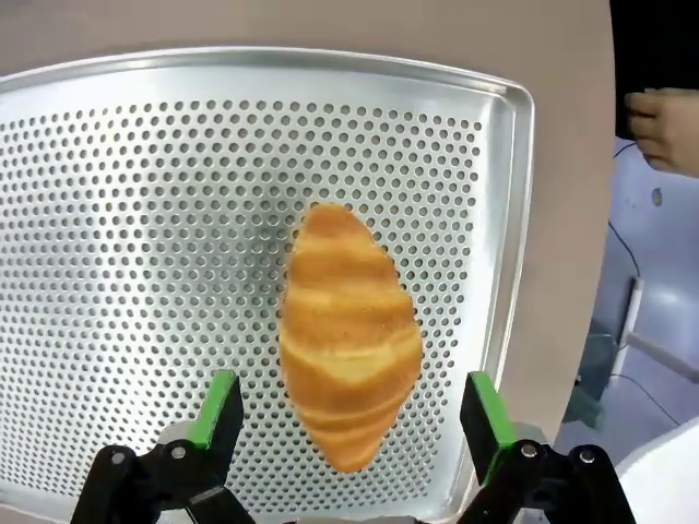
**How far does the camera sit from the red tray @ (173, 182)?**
I'd need a view that shows the red tray, and this one doesn't.

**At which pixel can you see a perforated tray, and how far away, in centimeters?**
(130, 218), 17.7 cm

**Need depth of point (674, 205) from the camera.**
Approximately 135.6 cm

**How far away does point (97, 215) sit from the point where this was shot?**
Approximately 17.0 cm

